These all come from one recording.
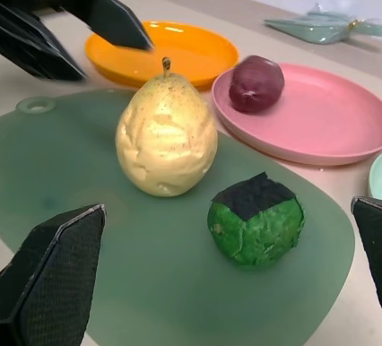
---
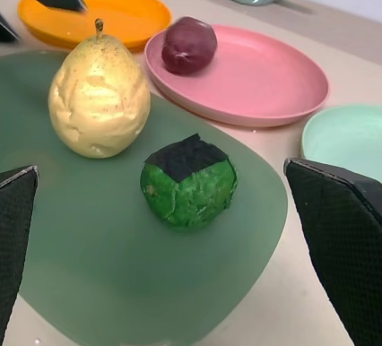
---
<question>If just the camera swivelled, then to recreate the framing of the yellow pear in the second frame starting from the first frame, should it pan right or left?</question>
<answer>right</answer>
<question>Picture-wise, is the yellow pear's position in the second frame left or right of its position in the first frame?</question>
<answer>left</answer>
